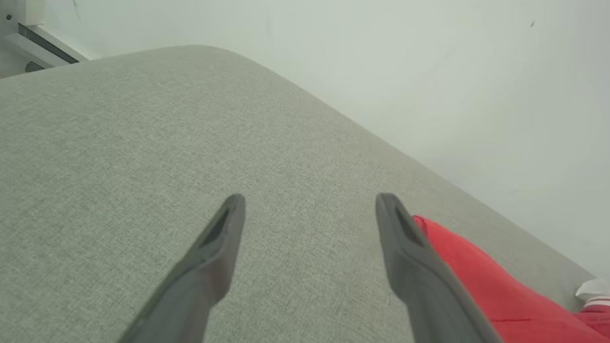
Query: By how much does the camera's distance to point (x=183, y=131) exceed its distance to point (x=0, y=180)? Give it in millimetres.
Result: about 96 millimetres
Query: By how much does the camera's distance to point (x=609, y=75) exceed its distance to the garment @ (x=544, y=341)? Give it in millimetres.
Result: about 286 millimetres
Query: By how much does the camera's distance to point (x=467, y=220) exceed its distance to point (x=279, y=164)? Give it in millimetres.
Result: about 79 millimetres
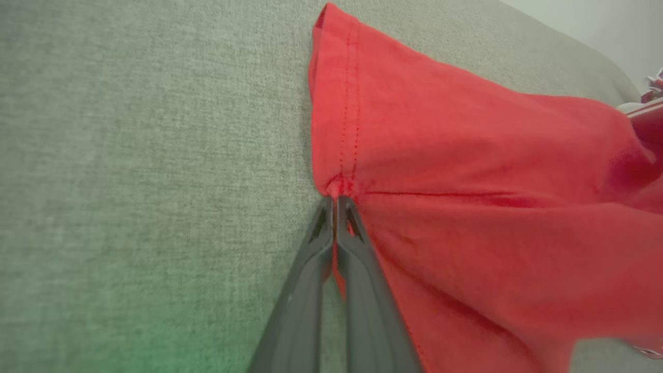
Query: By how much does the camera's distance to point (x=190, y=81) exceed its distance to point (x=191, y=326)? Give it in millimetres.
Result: about 22 millimetres
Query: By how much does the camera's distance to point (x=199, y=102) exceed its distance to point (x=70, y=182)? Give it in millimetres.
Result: about 22 millimetres
